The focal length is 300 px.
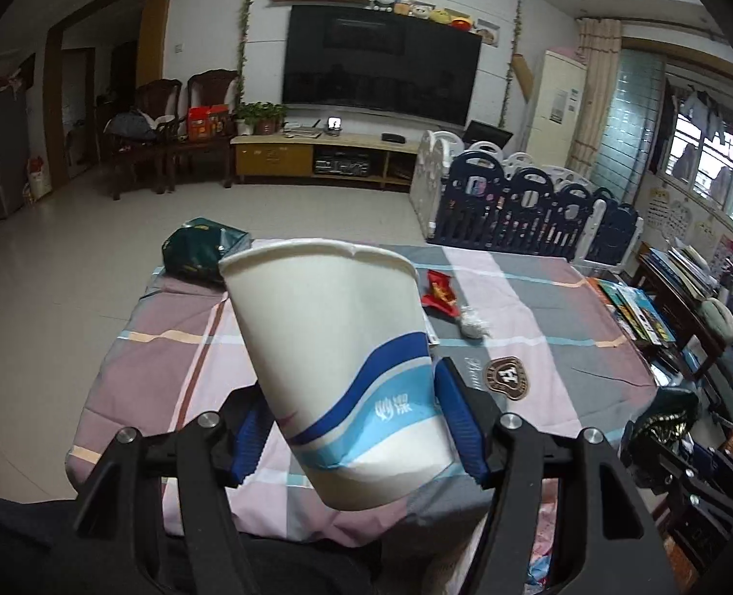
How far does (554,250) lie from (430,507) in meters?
2.012

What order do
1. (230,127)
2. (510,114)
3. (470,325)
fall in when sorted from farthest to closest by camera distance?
(510,114) > (230,127) > (470,325)

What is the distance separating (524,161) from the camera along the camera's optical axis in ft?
7.130

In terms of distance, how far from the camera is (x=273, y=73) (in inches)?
76.27

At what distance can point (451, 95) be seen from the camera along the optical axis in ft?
7.084

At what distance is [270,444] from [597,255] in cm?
243.7

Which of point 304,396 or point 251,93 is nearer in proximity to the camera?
point 304,396

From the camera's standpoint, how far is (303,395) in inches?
3.02

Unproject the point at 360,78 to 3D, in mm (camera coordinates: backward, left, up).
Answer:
(-2033, 35, 1848)

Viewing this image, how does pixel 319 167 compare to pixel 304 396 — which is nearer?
pixel 304 396

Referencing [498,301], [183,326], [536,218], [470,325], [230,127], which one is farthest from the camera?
[230,127]

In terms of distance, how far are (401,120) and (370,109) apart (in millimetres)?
295

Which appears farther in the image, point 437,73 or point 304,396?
point 437,73

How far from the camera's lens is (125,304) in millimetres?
1034

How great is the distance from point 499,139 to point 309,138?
1.724 meters

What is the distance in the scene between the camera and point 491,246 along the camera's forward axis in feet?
5.717

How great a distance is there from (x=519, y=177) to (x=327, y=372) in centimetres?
177.3

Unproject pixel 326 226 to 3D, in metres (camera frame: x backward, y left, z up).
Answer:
(-1.771, 0.243, 0.434)

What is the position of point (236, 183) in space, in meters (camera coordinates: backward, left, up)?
(-2.195, 1.082, 0.952)

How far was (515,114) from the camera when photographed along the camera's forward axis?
2296 millimetres

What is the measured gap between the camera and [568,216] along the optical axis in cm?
159.3

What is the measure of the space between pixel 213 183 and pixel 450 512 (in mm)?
2681

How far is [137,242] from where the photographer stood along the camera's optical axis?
55.81 inches
